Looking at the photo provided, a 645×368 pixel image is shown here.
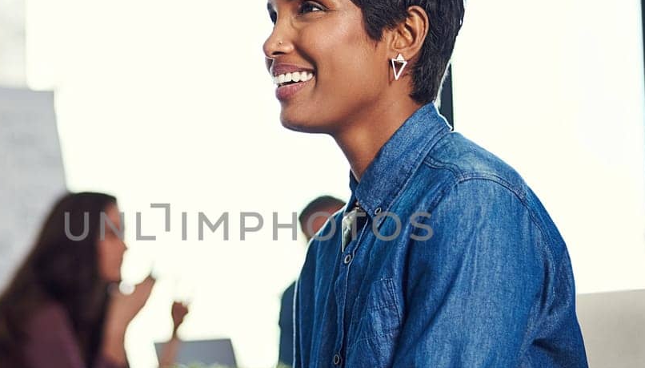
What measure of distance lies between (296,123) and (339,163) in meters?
2.47

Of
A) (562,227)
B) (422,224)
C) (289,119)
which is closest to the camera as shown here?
(422,224)

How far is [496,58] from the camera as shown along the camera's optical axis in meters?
3.66

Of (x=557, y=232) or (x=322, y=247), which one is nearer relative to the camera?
(x=557, y=232)

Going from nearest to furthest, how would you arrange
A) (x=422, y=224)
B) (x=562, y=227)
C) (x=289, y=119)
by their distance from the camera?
(x=422, y=224) < (x=289, y=119) < (x=562, y=227)

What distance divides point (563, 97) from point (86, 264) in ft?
5.67

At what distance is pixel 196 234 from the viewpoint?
12.4 feet

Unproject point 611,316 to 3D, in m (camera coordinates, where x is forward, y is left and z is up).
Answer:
(1.39, -0.38, -0.17)

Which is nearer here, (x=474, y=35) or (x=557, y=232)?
(x=557, y=232)

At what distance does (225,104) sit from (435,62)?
2.58 meters

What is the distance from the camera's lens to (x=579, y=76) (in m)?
3.68

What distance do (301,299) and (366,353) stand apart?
0.30 metres

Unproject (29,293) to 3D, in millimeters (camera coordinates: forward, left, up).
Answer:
(2890, 832, -311)

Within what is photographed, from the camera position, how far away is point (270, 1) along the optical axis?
4.25ft

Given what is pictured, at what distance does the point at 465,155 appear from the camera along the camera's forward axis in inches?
43.2

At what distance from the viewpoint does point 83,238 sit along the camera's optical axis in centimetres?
317

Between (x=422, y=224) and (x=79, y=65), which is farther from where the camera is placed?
(x=79, y=65)

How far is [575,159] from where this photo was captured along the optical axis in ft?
11.9

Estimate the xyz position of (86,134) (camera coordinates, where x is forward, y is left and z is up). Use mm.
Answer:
(3895, 896, 189)

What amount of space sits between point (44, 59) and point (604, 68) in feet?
6.72

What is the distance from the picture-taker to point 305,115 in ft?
4.03

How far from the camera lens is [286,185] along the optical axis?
373 cm

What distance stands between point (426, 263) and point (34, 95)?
3280 mm
